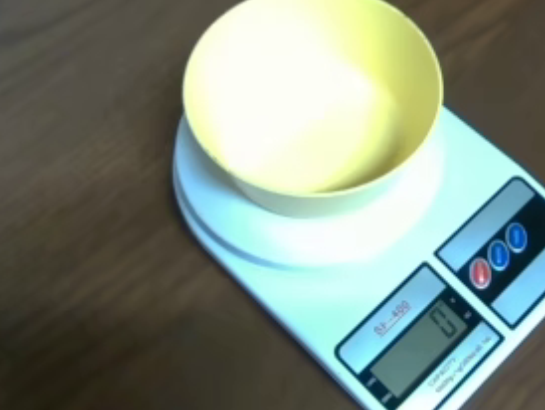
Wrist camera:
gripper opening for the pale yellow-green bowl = 4.4 inches
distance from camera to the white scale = 12.8 inches
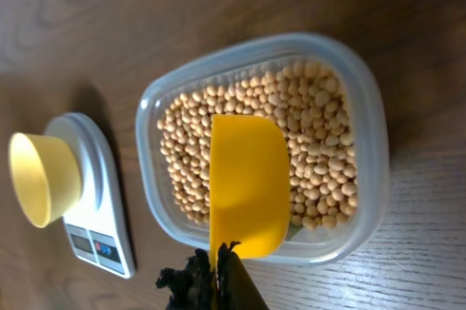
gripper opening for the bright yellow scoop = 1.2 inches
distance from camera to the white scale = 16.1 inches
